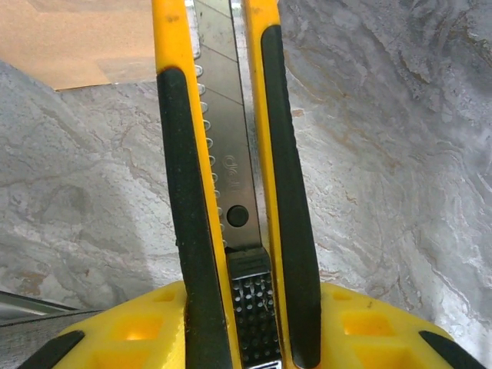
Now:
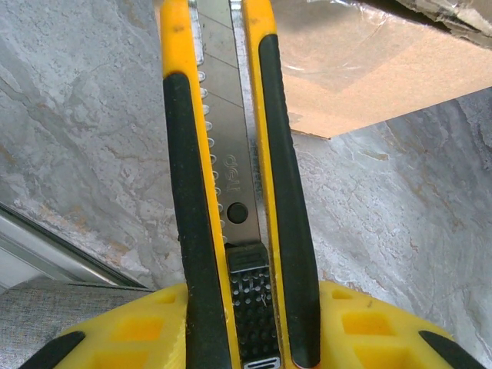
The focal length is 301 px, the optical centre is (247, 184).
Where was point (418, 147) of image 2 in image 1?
[335, 93]
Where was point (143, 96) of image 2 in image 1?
[8, 113]
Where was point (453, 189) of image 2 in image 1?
[383, 129]
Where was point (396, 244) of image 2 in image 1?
[331, 202]
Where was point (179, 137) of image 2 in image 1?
on the gripper
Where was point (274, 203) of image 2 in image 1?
moved
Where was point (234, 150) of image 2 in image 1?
moved
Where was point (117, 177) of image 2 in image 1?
[8, 206]
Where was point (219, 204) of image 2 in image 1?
moved
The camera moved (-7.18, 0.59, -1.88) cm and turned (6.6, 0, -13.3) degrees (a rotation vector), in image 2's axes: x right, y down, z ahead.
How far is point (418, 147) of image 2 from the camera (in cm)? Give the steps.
Match in image 1: (335, 93)
Lens distortion: small
With the camera's turn undone = (335, 93) rotated by (-6.6, 0, 13.3) degrees = (347, 151)
Disparity in x = 347 − 418 = -71 px
Pixels from centre = 347 − 247 = 100 px
Depth = (focal length × move right − pixels from centre × move ahead) ÷ disparity = (301 × (-7.18) − 100 × (-1.88)) ÷ (-71) = (-2161.18 − (-188)) ÷ (-71) = -1973.18 ÷ (-71) = 27.8 cm
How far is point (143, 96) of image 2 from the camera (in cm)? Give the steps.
Match in image 1: (8, 113)
Lens distortion: small
With the camera's turn undone = (8, 113) rotated by (-6.6, 0, 13.3) degrees = (33, 97)
Disparity in x = 33 − 143 = -110 px
Pixels from centre = 33 − 247 = -214 px
Depth = (focal length × move right − pixels from centre × move ahead) ÷ disparity = (301 × (-7.18) − (-214) × (-1.88)) ÷ (-110) = (-2161.18 − 402.32) ÷ (-110) = -2563.5 ÷ (-110) = 23.3 cm
